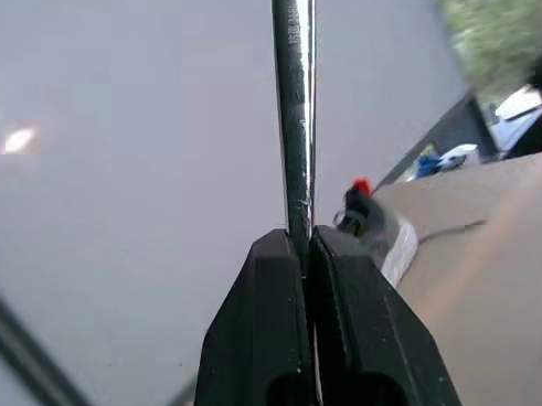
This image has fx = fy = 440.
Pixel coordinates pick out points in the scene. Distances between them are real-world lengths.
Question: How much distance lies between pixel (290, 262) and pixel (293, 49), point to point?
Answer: Just about 4.8 cm.

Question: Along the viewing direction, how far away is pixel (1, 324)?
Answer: Roughly 59.8 cm from the viewpoint.

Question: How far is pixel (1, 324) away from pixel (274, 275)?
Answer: I'd say 67.0 cm.

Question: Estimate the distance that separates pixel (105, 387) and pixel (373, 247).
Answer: Estimated: 46.1 cm.

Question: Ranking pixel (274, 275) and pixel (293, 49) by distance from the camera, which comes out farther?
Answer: Pixel (293, 49) is more distant.

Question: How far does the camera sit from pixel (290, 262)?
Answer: I'd estimate 7.8 cm.

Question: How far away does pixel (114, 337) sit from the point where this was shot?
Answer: About 67.7 cm from the camera.

